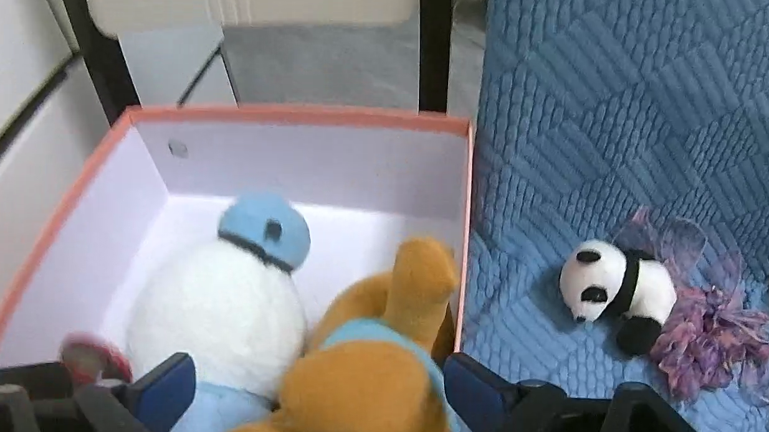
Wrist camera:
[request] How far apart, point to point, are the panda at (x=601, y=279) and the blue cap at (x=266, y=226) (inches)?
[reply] Roughly 10.0 in
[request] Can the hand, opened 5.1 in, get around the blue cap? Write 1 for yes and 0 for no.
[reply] 1
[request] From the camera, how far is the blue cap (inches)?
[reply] Roughly 12.2 in
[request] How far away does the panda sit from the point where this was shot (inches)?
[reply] Roughly 12.0 in
